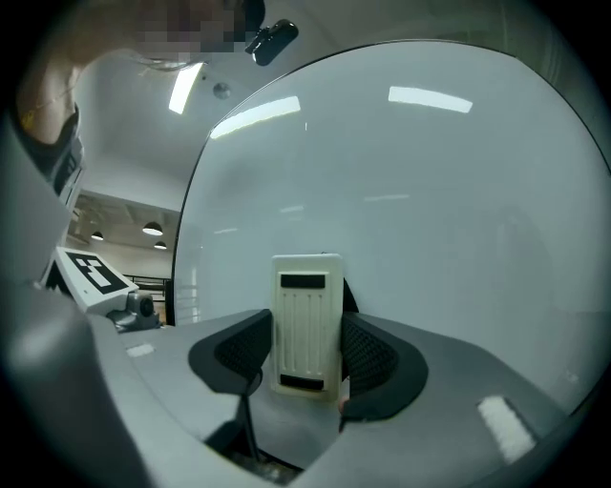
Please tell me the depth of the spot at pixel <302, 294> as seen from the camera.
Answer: about 97 millimeters
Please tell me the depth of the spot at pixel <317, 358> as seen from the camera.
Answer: about 85 millimeters
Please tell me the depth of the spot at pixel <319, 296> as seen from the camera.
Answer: about 95 millimeters
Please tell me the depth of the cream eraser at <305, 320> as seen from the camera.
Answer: about 94 millimeters
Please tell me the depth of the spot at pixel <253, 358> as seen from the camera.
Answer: about 70 millimeters
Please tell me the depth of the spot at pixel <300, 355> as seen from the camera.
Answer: about 88 millimeters
